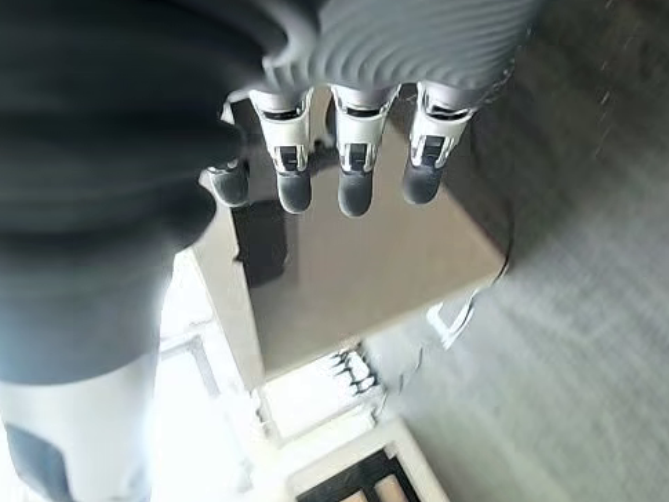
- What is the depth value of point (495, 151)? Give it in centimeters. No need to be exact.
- About 105 cm.
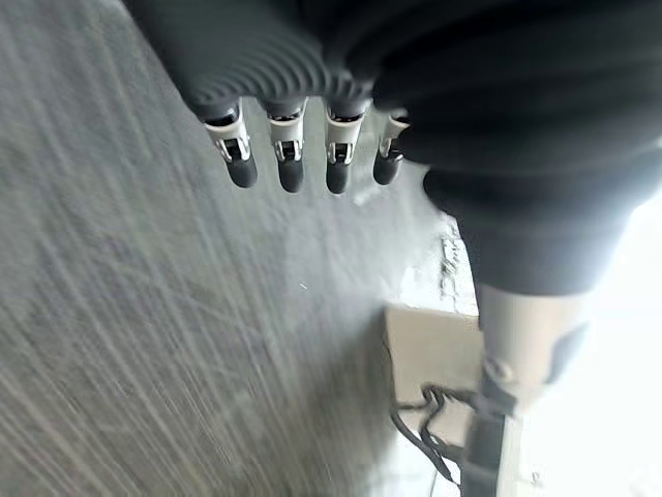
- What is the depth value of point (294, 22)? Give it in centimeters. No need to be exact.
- About 6 cm.
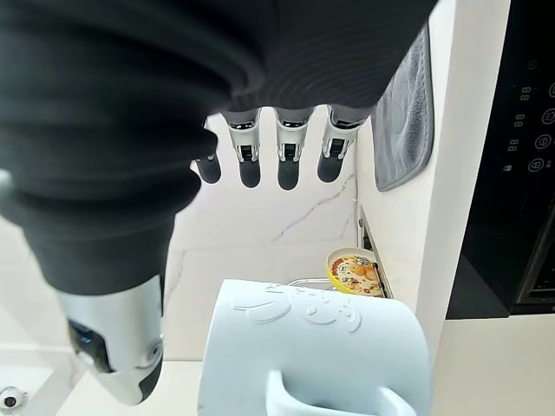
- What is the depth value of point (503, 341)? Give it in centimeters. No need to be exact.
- About 43 cm.
